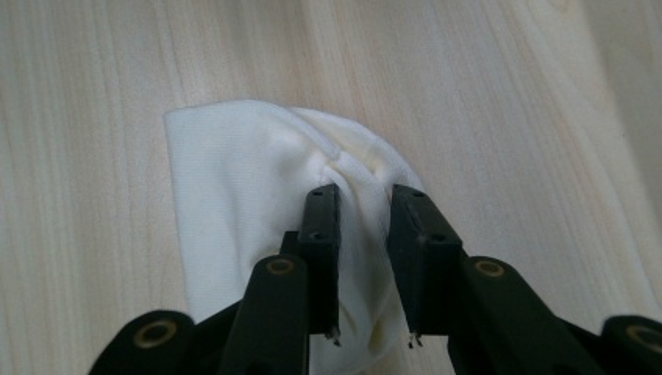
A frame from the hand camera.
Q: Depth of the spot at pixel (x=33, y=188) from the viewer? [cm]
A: 13.0 centimeters
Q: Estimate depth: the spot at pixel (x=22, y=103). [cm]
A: 13.6 centimeters
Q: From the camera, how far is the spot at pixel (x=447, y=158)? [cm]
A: 12.5 centimeters
